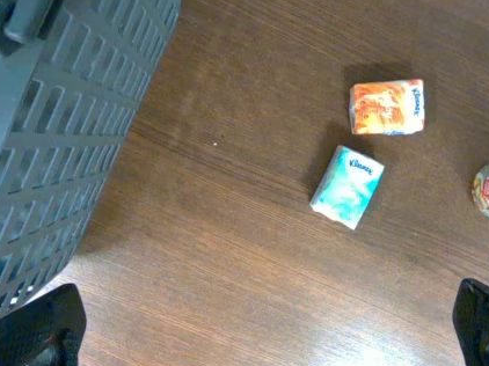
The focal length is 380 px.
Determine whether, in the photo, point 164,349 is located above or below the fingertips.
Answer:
Below.
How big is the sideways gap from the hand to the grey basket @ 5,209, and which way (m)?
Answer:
Left 0.149 m.
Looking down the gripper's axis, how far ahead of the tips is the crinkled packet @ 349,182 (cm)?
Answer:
Around 27.4 cm.
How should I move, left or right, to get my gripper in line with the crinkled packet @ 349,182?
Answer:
Right.
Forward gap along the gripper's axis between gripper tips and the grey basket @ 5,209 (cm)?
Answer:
Around 10.6 cm.
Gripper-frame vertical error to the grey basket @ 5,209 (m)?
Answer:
Down 0.039 m.
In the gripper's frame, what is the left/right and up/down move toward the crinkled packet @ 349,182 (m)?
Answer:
Right 0.079 m; down 0.111 m.
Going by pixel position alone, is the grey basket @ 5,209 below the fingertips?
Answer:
No.
